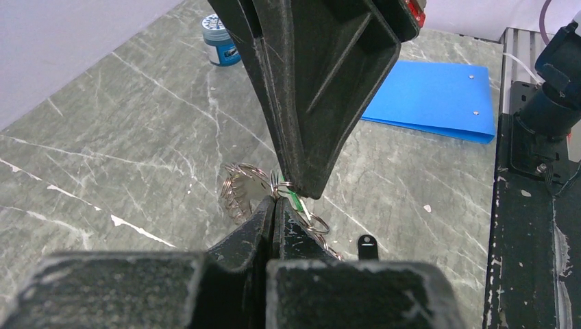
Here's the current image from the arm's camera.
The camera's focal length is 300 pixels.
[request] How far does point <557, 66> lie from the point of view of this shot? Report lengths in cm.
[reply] 34.8 cm
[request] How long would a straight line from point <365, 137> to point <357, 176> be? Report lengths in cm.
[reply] 7.2 cm
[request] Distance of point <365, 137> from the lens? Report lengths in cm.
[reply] 43.8 cm
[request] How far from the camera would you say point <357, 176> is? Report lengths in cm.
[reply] 39.8 cm
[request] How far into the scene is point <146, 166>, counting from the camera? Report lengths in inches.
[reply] 16.4 in
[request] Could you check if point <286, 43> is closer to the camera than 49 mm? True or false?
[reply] false
